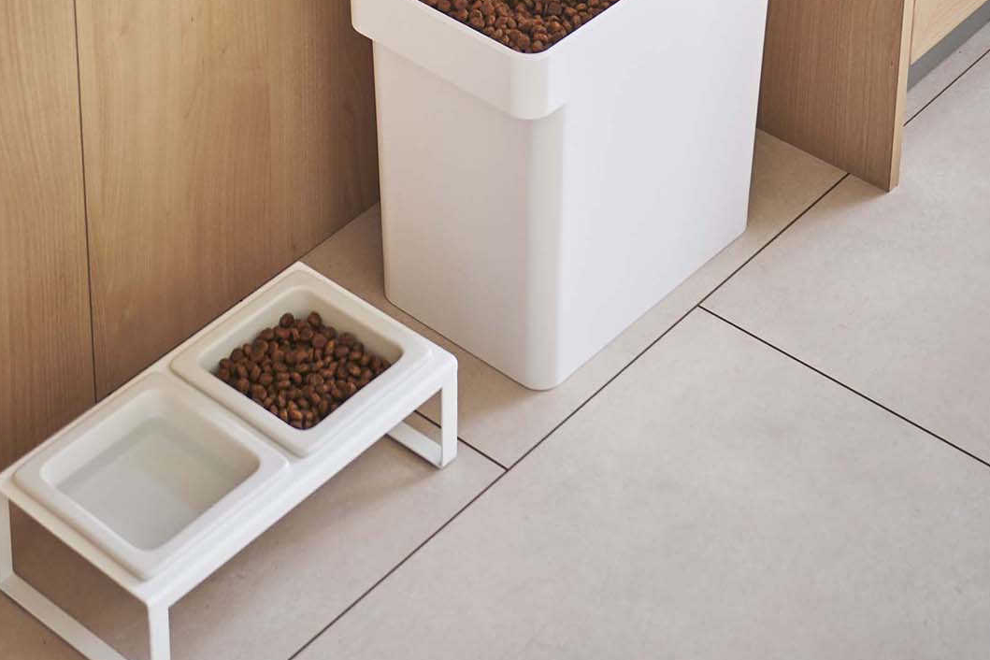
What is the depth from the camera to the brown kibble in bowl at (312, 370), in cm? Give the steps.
Opposite edges: (215, 374), (389, 363)
Physical size across the line of sight ≈ 16.1 cm
Apparent size = √((389 − 215)² + (374 − 363)²) = 174 px
Focal length ≈ 1840 px
Depth = focal length × physical size / apparent size = 1840 × 16.1 / 174 = 170.3 cm
